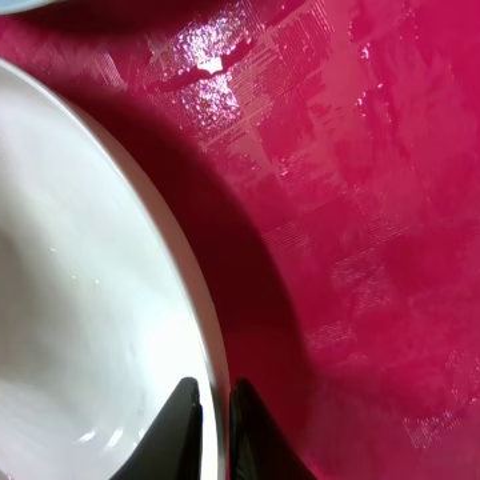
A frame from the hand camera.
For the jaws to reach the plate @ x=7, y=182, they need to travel 6.5 cm to the left, 3.1 cm up and 5.7 cm forward.
